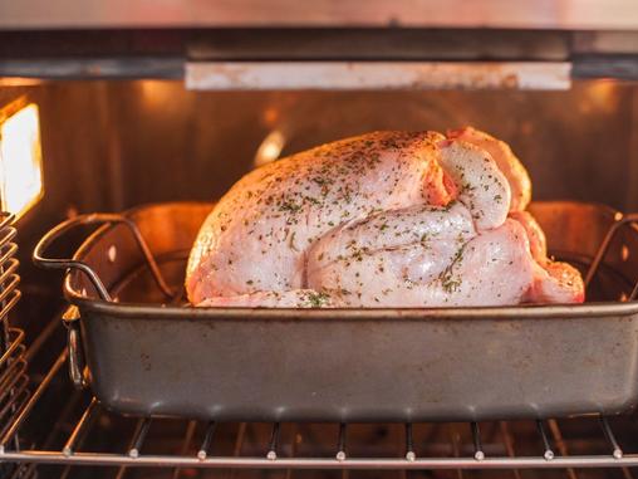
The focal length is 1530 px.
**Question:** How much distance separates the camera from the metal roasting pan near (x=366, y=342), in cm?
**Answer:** ~98.1 centimetres

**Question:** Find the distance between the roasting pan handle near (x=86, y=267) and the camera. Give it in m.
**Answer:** ~1.031 metres

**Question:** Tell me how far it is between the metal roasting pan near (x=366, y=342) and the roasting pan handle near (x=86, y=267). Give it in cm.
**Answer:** ~20.2 centimetres

